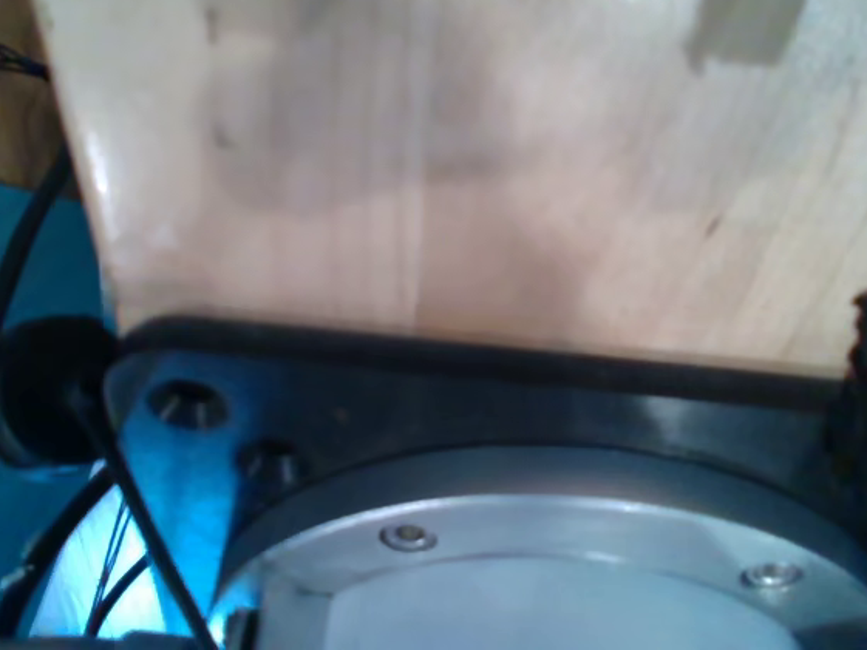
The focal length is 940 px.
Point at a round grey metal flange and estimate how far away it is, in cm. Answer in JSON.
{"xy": [609, 522], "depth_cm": 13.3}
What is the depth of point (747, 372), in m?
0.131
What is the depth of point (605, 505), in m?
0.129
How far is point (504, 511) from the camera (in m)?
0.133
